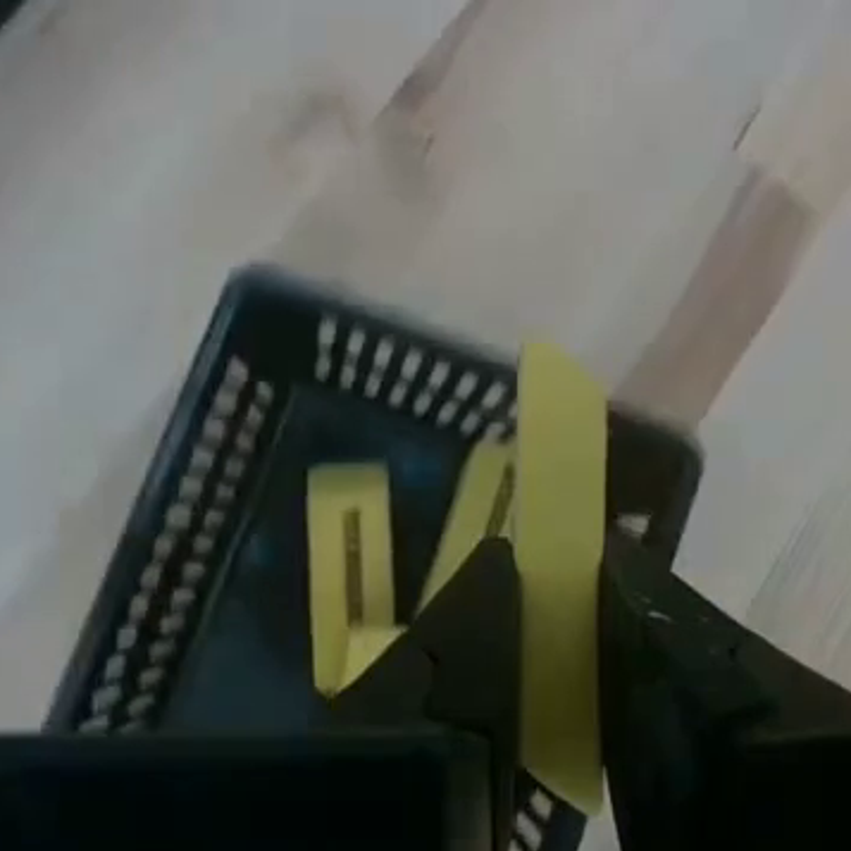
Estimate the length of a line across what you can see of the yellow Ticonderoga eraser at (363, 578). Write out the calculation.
Actual size ≈ 2.1 cm
Edge pixels: (312, 580), (393, 578)
Apparent size = √((393 - 312)² + (580 - 578)²) = 81 px
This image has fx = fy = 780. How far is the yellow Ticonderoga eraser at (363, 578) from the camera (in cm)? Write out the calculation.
Depth = focal length × actual size / apparent size = 780 × 2.1 / 81 = 20.2 cm
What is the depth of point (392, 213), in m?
0.23
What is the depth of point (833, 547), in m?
0.24
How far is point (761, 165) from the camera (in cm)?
24.7
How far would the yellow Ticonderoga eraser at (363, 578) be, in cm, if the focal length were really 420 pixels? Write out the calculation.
Depth = focal length × actual size / apparent size = 420 × 2.1 / 81 = 10.9 cm
